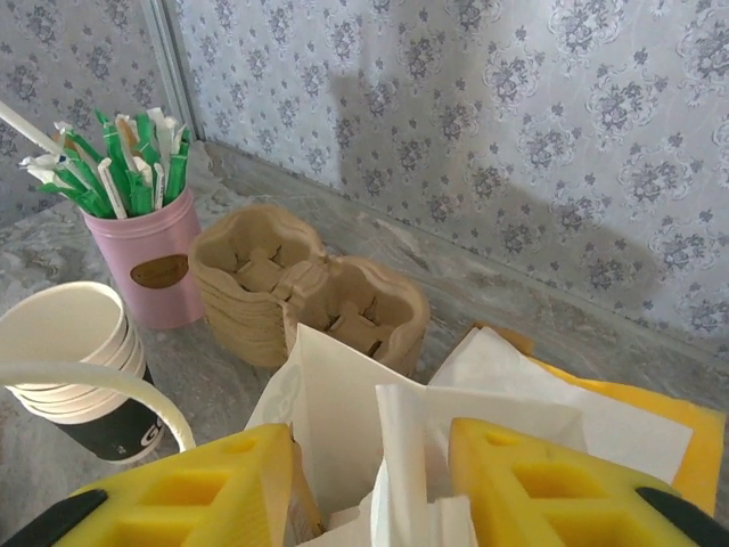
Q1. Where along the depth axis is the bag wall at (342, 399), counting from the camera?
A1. 0.179 meters

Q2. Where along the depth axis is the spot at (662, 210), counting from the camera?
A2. 0.470 meters

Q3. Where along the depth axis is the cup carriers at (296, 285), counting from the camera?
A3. 0.372 meters

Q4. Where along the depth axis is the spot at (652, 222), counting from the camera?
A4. 0.482 meters

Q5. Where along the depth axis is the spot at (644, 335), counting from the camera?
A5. 0.527 meters

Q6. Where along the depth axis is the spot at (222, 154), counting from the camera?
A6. 0.817 meters

